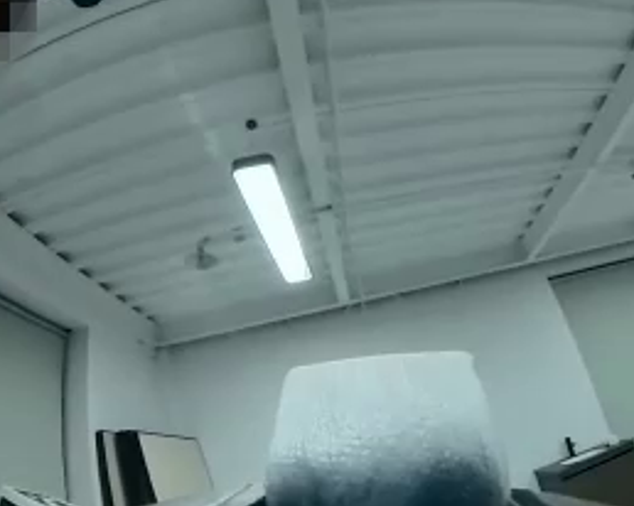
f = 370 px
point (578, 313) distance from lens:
3.51 m
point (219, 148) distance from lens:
2.10 m
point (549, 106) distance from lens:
2.05 m
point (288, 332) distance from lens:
3.73 m
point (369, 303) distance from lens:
3.76 m
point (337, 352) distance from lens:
3.54 m
